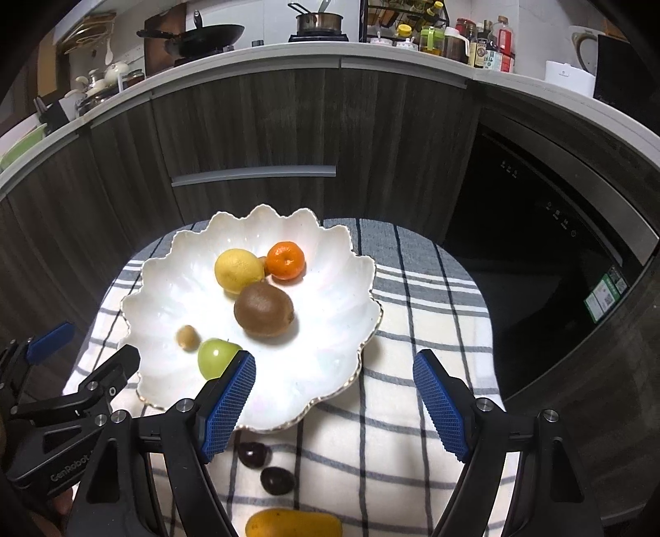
Please tell me the depth of the spot at (128,306) as seen from the camera.
(1) 21.9 centimetres (2) 12.0 centimetres
(1)
Please tell me the depth of the spot at (197,124) as seen from the camera.
(1) 58.6 centimetres (2) 32.3 centimetres (3) 106.1 centimetres (4) 17.8 centimetres
(1)
Please tell me the depth of the spot at (399,182) as seen from the camera.
(1) 297.2 centimetres (2) 149.4 centimetres (3) 37.7 centimetres (4) 75.1 centimetres
(4)
